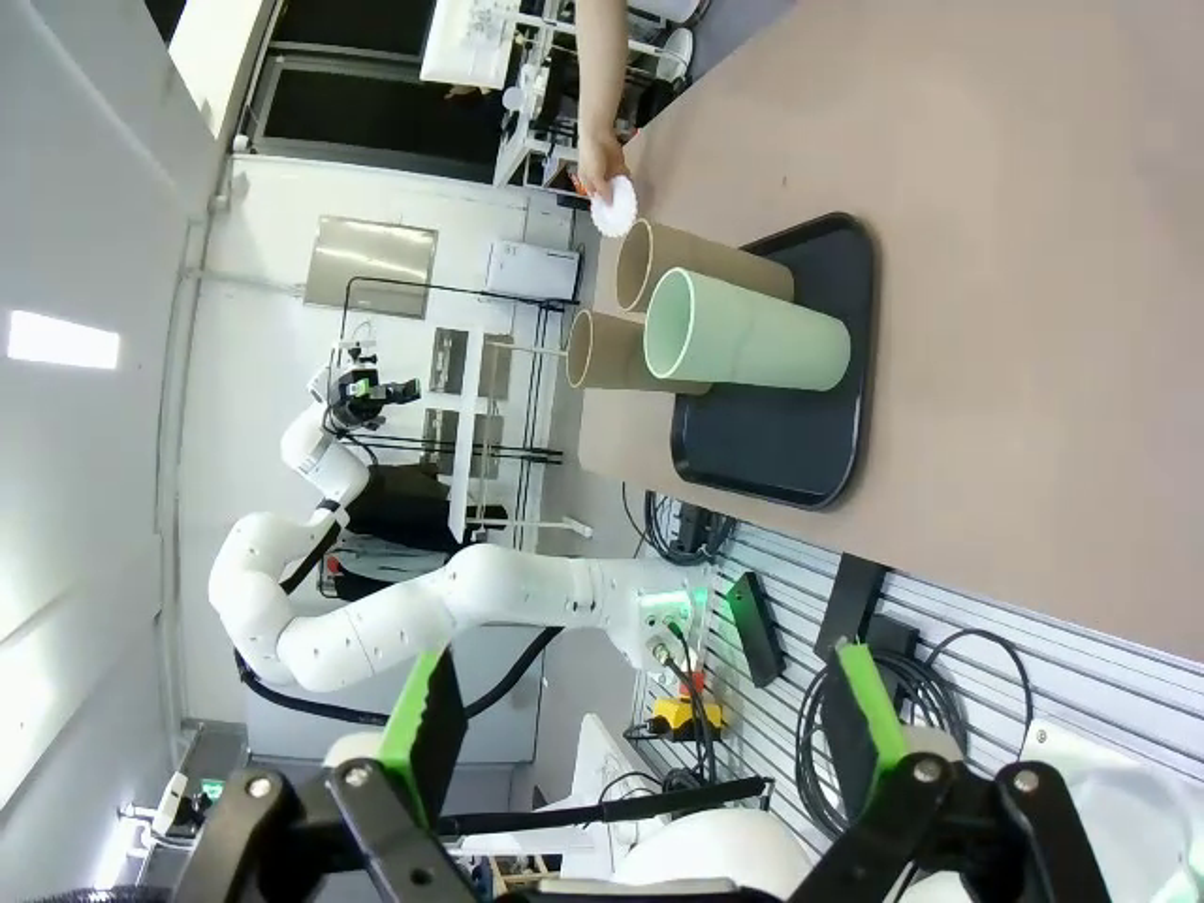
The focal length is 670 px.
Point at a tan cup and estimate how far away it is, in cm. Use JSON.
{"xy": [653, 249], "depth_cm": 55.4}
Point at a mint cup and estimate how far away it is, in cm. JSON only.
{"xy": [712, 330], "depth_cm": 47.9}
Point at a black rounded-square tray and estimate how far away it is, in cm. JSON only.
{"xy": [749, 441], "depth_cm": 68.4}
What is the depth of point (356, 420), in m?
1.139
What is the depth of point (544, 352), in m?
4.506
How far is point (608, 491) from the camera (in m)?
3.502
